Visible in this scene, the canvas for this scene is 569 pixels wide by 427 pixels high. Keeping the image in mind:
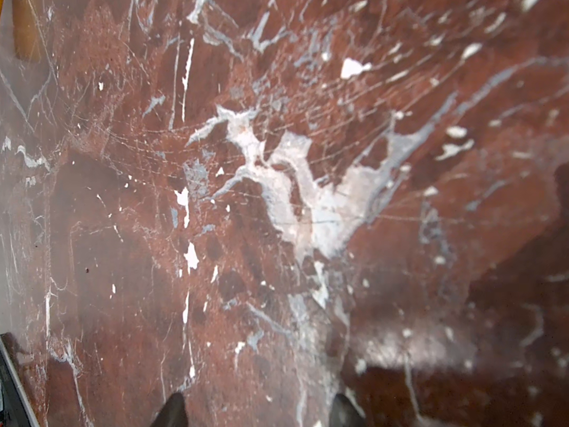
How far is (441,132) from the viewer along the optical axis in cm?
8.5

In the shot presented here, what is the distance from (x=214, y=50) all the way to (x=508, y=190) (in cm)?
10.9

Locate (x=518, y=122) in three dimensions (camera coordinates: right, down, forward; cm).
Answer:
(4.7, -1.7, 7.6)

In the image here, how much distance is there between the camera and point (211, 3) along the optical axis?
5.36 inches

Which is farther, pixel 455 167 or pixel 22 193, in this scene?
pixel 22 193

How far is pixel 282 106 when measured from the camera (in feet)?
0.378

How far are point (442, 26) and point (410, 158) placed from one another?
2.9cm

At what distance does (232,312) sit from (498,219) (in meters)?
0.091

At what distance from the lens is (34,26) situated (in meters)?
0.295

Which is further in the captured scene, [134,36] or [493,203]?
[134,36]

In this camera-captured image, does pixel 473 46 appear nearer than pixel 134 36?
Yes

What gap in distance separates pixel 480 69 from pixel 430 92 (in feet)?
0.034

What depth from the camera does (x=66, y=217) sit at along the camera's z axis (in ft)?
0.833

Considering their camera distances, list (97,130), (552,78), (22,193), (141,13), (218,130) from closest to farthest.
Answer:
(552,78), (218,130), (141,13), (97,130), (22,193)

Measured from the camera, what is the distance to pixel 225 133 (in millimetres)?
134

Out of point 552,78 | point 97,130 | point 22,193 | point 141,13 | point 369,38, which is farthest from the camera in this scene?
point 22,193

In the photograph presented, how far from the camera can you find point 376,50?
0.309ft

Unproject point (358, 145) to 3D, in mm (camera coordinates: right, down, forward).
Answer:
(19, -17, 99)

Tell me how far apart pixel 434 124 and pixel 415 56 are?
1.7 cm

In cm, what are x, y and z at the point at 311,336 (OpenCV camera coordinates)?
(0.8, 3.5, 11.1)

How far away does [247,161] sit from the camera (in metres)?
0.127

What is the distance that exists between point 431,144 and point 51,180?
0.295 meters

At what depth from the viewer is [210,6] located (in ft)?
0.449
